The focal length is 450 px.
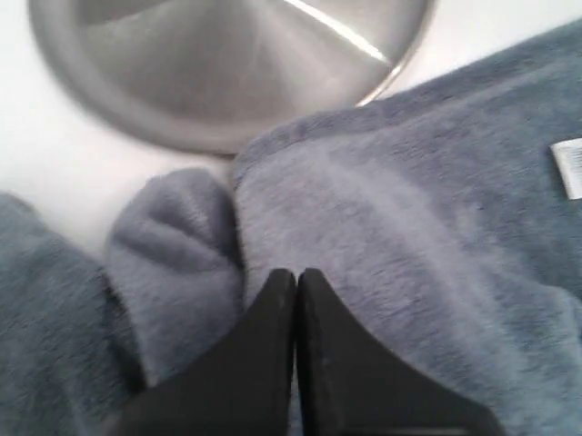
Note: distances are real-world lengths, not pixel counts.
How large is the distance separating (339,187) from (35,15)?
0.239 meters

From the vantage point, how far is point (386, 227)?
180 mm

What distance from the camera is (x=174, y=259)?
0.674ft

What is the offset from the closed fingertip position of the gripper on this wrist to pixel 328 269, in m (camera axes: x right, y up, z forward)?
(0.013, 0.007, 0.051)

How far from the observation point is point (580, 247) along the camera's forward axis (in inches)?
8.86

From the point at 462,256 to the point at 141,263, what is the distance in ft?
0.489

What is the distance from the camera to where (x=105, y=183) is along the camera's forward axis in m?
0.262

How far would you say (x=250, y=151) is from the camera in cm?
21.8

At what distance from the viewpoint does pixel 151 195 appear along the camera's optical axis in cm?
21.9

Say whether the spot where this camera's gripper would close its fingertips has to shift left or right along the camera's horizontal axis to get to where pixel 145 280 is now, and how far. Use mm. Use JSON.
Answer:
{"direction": "left", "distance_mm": 63}

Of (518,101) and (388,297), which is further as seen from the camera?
(518,101)

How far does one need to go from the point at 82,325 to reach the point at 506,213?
207mm

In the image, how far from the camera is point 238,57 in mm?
269

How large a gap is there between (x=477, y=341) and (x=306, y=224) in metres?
0.076

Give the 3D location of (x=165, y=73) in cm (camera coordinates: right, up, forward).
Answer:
(-7.5, 7.7, 27.3)

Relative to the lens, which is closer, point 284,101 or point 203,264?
point 203,264

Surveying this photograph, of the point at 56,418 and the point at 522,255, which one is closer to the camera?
the point at 56,418

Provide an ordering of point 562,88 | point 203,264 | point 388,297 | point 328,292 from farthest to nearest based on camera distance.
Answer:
point 562,88, point 203,264, point 388,297, point 328,292

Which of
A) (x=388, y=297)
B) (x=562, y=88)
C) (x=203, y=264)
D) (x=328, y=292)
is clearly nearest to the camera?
(x=328, y=292)

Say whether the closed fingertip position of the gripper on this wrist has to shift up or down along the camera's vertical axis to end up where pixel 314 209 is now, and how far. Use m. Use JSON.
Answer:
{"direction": "up", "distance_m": 0.030}

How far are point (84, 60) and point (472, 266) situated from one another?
25.5 centimetres

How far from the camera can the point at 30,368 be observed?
0.603 feet

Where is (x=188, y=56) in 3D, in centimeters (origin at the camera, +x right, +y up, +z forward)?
(-6.2, 8.7, 27.4)

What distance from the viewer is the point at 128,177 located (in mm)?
261

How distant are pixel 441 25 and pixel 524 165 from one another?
0.093 metres

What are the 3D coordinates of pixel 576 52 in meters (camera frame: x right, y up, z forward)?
(0.157, 0.081, 0.247)

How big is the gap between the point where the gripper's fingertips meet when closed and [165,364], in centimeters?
6.8
